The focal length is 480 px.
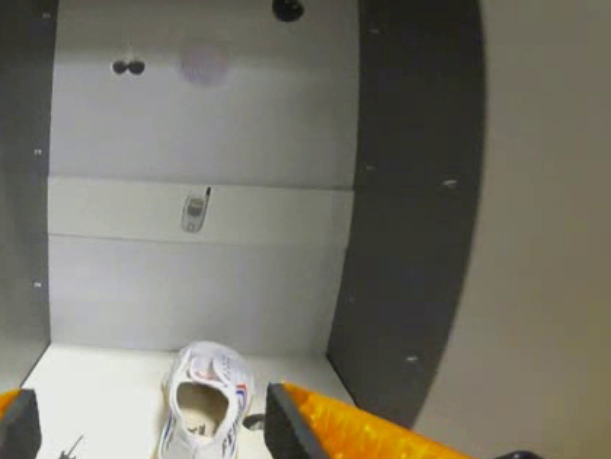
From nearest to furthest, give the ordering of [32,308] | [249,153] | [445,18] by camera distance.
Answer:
1. [445,18]
2. [32,308]
3. [249,153]

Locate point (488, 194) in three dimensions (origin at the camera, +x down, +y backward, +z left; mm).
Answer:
(-23, -304, -125)

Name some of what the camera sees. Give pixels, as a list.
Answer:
- white sneaker [204,414]

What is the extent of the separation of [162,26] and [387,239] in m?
0.35

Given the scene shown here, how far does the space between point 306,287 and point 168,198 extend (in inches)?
7.66

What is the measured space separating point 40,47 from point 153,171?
194mm

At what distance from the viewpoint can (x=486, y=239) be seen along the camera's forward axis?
12.01 inches

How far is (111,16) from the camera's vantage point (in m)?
0.44

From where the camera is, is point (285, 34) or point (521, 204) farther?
point (285, 34)

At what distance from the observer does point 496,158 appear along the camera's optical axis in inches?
11.59

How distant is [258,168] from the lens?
0.51 m

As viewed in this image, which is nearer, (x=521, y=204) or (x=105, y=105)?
(x=521, y=204)

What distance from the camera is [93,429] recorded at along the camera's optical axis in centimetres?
35.1

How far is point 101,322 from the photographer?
502 millimetres

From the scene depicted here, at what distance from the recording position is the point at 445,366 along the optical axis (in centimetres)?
33.2

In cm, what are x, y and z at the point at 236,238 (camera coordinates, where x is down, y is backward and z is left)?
(1.1, -51.6, 7.4)

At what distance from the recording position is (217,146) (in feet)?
1.64

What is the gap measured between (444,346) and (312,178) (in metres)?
0.27
